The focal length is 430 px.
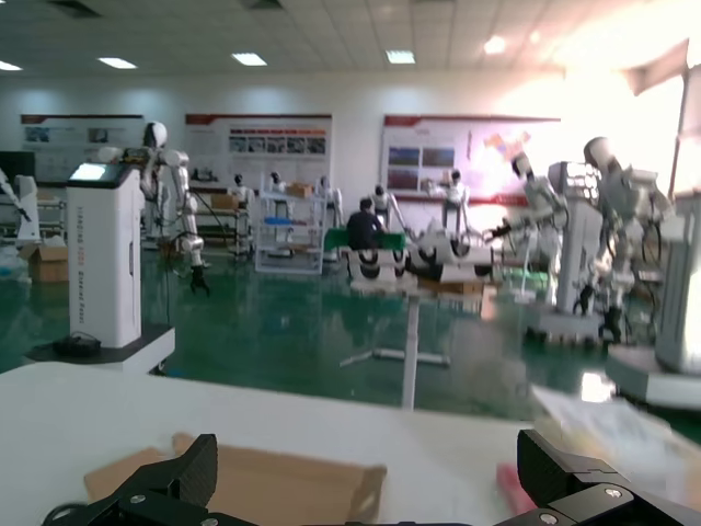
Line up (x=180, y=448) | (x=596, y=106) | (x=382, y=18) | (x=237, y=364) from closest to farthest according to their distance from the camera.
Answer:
1. (x=180, y=448)
2. (x=237, y=364)
3. (x=382, y=18)
4. (x=596, y=106)

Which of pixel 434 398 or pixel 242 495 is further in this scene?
pixel 434 398

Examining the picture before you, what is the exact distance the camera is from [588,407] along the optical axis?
1.782 ft

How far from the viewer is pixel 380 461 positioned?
23.22 inches

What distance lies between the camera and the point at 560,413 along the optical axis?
520 millimetres

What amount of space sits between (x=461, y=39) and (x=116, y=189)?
5019mm

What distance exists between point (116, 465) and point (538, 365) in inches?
114.82

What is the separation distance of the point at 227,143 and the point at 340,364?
17.278 feet

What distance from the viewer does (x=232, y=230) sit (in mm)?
6547

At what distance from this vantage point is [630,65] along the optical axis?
18.982 feet

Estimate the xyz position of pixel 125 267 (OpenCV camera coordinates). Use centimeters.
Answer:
(-113.0, 1.2, 212.3)

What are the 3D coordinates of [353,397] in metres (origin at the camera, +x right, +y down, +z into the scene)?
(0.005, 0.723, 2.355)

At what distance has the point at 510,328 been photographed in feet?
12.662

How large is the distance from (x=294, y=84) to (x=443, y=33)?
2.525 metres

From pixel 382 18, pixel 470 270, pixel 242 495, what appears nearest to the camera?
pixel 242 495

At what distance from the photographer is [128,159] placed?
2382 mm

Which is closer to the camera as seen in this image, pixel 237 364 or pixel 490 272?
pixel 490 272

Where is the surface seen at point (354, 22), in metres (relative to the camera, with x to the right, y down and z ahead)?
(0.024, -2.994, 5.249)

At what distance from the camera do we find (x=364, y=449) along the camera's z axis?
2.019 ft

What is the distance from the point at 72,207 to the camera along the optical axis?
80.83 inches

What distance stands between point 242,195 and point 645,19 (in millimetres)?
5539

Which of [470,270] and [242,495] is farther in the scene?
[470,270]

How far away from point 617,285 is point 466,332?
1.698 metres
